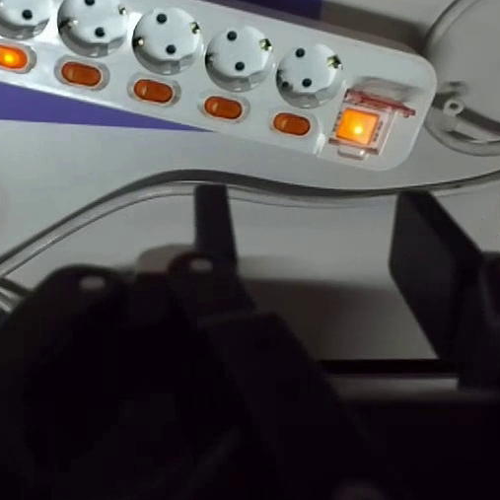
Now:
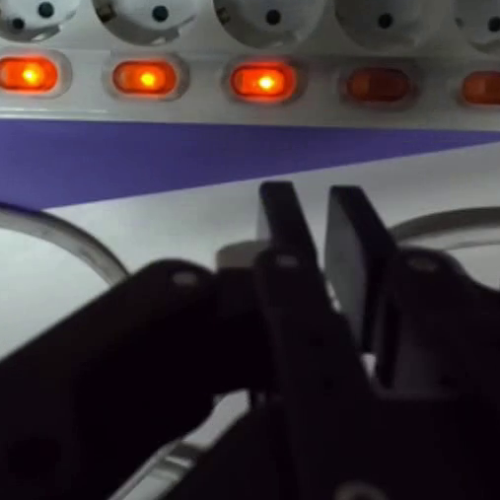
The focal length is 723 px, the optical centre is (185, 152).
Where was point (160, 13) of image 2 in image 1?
[27, 13]
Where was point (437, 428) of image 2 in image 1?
on the gripper
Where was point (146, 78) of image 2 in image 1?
[8, 57]
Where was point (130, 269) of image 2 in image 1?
out of view
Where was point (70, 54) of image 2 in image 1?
out of view
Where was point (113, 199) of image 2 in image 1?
out of view
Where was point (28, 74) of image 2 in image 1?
out of view
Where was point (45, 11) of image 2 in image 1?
out of view
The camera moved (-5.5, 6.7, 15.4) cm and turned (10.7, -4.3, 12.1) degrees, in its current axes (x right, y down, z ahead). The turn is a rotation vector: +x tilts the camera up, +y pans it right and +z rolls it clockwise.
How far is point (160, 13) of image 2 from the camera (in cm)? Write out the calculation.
Same point in image 1: (27, 13)
Lens distortion: small
Corrected for the turn = (27, 13) rotated by (-10.7, 4.3, -12.1) degrees = (74, 179)
Disparity in y = 179 - 13 = 166 px
Pixels from centre = 179 - 152 = 27 px
Depth = (focal length * move down - pixels from centre * move ahead) / disparity = (723 * 6.7 - 27 * 15.4) / 166 = (4844.1 - 415.8) / 166 = 4428.3 / 166 = 26.7 cm
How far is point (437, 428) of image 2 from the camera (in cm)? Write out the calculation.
Same point in image 1: it moves with the camera, so can't triangulate
Depth: about 9.1 cm
